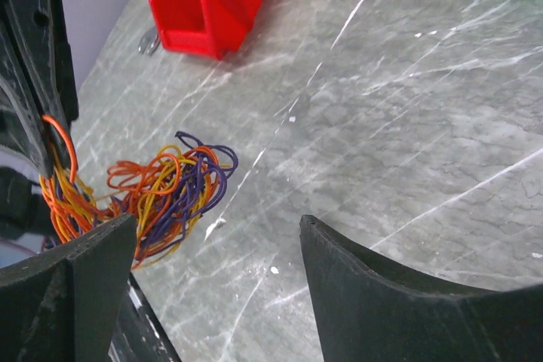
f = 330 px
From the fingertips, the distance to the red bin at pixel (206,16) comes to 27.3 centimetres.
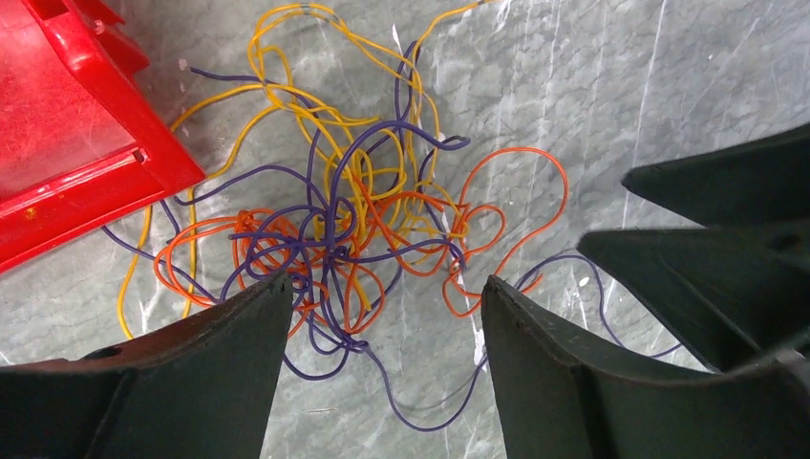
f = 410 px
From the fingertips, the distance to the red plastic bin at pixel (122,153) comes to 10.5 centimetres.
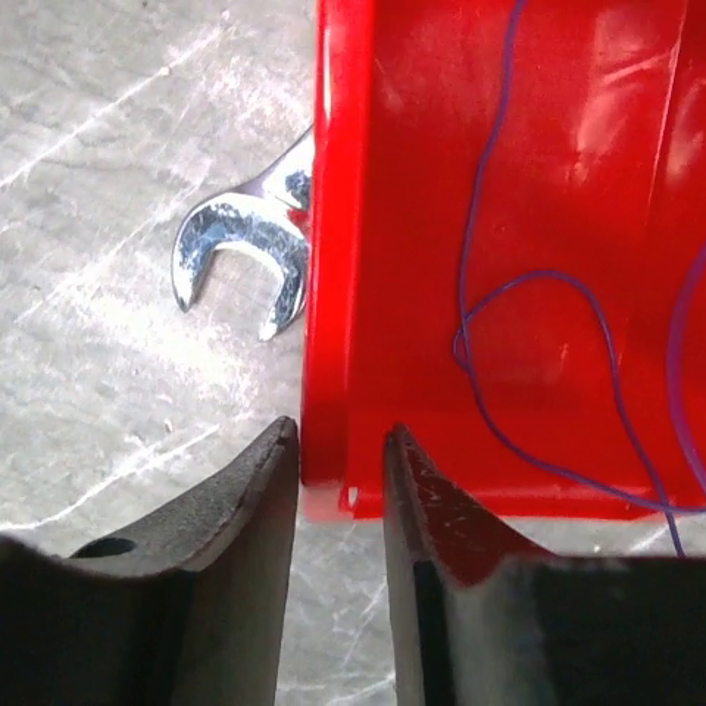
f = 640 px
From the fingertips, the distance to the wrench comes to 9.0 centimetres.
